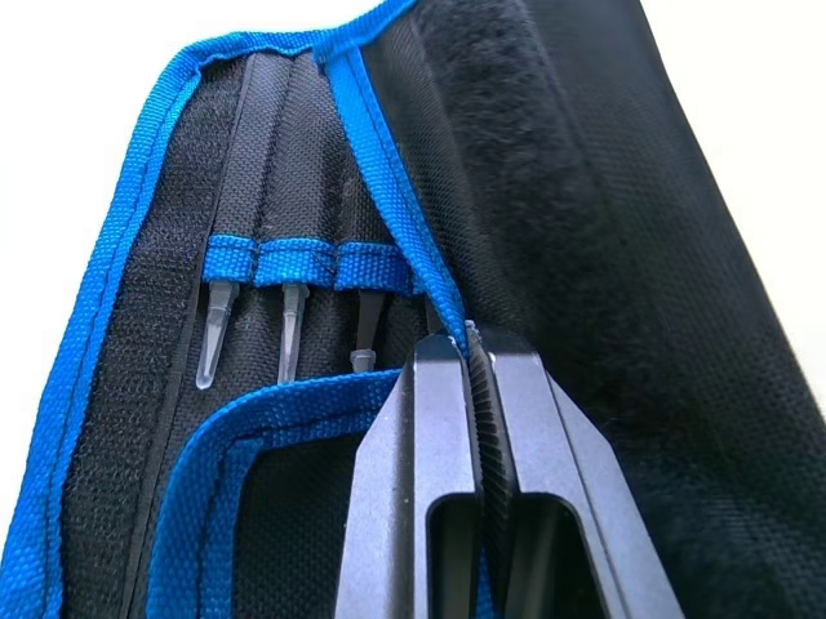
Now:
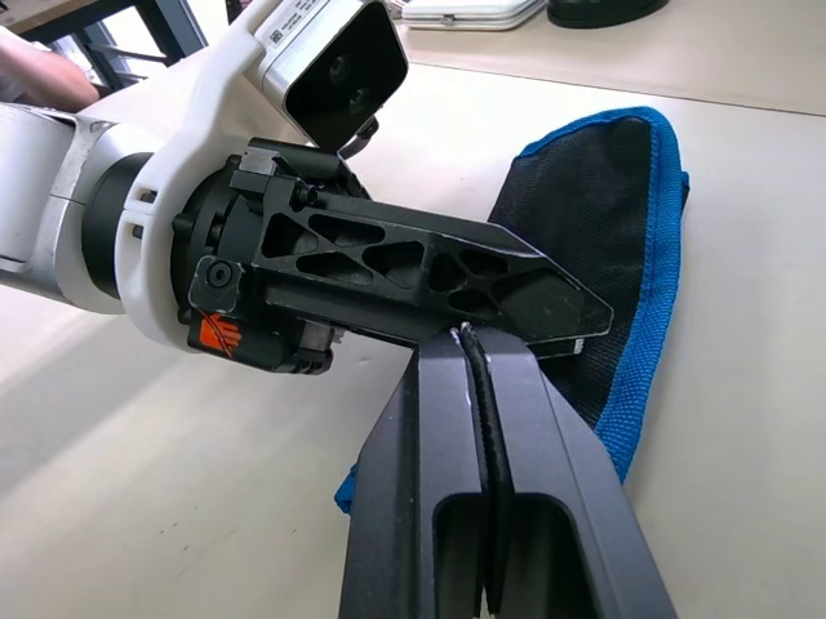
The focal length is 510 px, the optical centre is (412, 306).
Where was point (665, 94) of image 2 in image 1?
out of view
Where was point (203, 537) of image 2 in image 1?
out of view
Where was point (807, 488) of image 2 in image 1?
out of view
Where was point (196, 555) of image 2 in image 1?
out of view
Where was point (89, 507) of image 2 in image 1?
out of view
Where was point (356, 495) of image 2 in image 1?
on the gripper
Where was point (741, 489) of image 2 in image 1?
out of view
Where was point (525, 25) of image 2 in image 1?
out of view
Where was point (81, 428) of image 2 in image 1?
out of view
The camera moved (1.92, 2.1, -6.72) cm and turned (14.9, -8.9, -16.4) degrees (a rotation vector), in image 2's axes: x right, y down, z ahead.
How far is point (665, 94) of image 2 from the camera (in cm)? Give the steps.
Match in image 1: out of view, so can't triangulate
Depth by eye ≈ 24.2 cm
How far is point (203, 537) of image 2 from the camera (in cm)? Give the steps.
Match in image 1: out of view, so can't triangulate
Depth by eye ≈ 14.8 cm
